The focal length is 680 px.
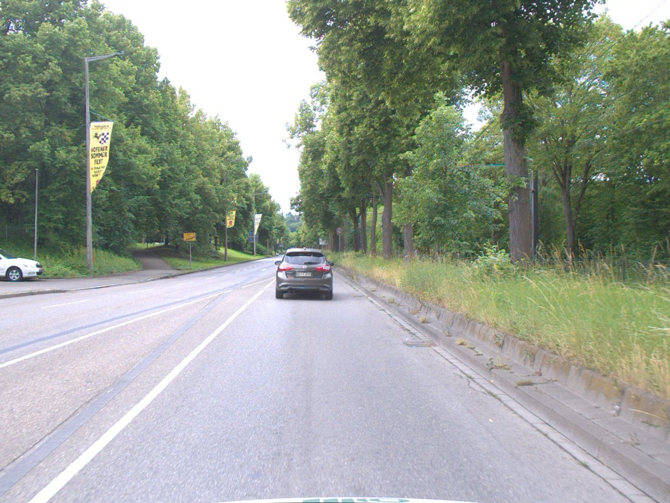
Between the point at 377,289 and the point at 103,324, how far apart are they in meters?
12.0

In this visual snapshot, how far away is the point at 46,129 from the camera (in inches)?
1445

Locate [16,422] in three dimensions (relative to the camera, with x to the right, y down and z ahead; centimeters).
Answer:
(-284, 145, 599)

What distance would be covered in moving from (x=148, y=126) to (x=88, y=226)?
15.0 m

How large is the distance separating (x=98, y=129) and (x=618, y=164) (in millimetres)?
27328

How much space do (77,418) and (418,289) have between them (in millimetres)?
11103

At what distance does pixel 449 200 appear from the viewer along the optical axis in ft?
77.7

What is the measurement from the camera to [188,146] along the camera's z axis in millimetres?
54973

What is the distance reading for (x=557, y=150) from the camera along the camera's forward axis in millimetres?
40161

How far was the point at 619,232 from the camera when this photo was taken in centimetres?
4153

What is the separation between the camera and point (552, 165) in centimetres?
4039

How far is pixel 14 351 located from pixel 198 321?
4.72m

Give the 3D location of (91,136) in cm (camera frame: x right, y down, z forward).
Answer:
(-1289, -578, 3552)

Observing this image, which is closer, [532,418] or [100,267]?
[532,418]

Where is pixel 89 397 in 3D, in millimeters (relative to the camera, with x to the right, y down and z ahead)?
(-2542, 1436, 6962)

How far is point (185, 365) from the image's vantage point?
8902 millimetres

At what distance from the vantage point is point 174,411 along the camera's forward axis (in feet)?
21.3

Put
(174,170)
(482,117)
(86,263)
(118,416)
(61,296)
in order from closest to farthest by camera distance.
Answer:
(118,416) → (61,296) → (86,263) → (174,170) → (482,117)

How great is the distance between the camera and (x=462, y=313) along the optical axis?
475 inches

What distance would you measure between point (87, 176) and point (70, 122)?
5.90 m

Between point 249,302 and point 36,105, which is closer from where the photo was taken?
point 249,302

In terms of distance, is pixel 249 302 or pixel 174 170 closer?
pixel 249 302

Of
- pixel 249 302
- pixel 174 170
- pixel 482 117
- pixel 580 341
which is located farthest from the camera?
pixel 482 117
